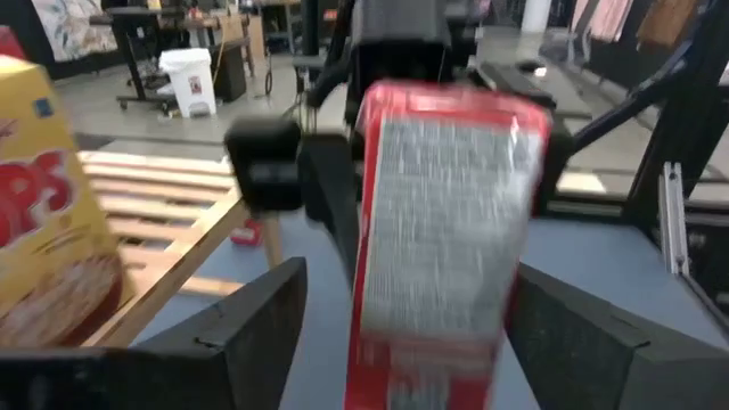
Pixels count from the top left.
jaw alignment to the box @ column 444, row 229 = 0.8 cm right, 2.2 cm up
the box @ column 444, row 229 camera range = 8.5 cm
